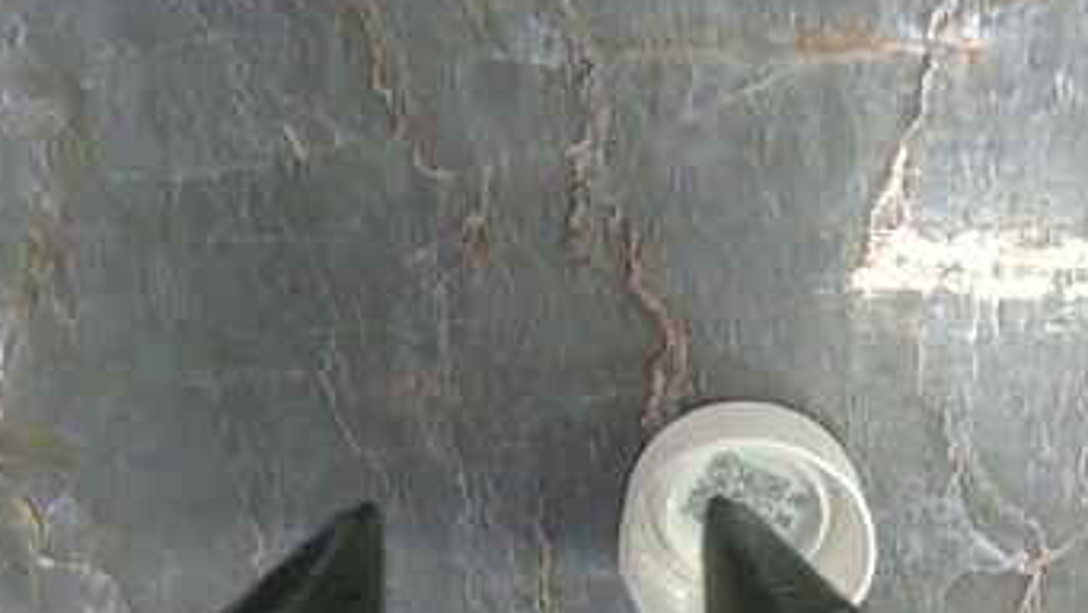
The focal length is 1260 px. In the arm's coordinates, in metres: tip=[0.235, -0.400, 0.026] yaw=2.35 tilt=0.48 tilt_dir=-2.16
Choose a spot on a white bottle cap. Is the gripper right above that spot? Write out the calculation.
White bottle cap: at (764, 458)
Spot straight below the gripper: (555, 478)
Gap right in the image: about 0.025 m
Gap up in the image: about 0.004 m
Image right, in the arm's axes = (cos(yaw), sin(yaw)) = (cos(2.35), sin(2.35)) = (-0.703, 0.711)
Image up, in the arm's axes = (-sin(yaw), cos(yaw)) = (-0.711, -0.703)
Move = gap right * image right + gap up * image up = 0.025 * (-0.703, 0.711) + 0.004 * (-0.711, -0.703) = (-0.020, 0.015) m
Goal = tip + move = (0.235, -0.400) + (-0.020, 0.015) = (0.215, -0.385) m
Distance to move = sqrt((-0.020)^2 + 0.015^2) = 0.025 m
Lined up (within 0.02 m)? 0.025 >= 0.02, so no
